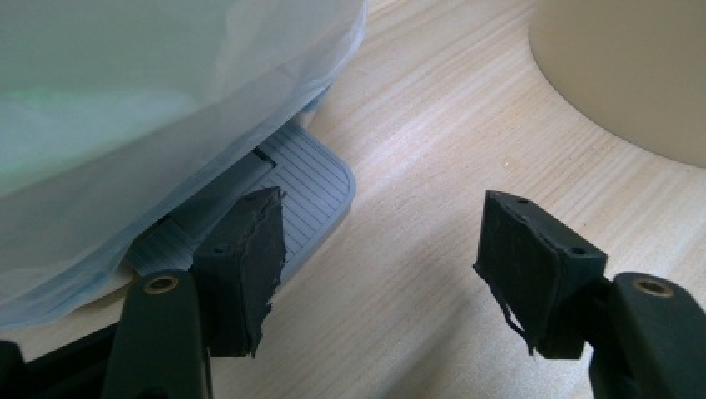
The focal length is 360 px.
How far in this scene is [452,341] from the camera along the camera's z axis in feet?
0.359

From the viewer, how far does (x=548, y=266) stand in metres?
0.066

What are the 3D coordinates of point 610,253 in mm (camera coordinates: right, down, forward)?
(89, 19, 124)

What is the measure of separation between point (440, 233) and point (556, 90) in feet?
0.301

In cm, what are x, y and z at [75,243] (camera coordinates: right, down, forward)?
(-5.3, 0.8, 6.9)

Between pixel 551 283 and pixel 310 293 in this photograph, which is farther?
pixel 310 293

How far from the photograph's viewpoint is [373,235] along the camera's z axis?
0.126 m

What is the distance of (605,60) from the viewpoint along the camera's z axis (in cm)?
15.0

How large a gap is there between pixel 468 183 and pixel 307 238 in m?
0.064

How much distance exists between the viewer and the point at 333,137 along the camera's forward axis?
14.5 cm

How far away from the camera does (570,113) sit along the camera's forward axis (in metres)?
0.153

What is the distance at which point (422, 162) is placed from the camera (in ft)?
0.460

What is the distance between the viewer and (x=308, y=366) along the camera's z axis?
10.6cm

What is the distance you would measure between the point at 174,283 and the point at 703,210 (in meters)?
0.174

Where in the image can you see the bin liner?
(125, 100)

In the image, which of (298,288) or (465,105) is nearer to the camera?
(298,288)

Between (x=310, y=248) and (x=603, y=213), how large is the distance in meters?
0.106

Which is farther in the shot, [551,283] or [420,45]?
[420,45]
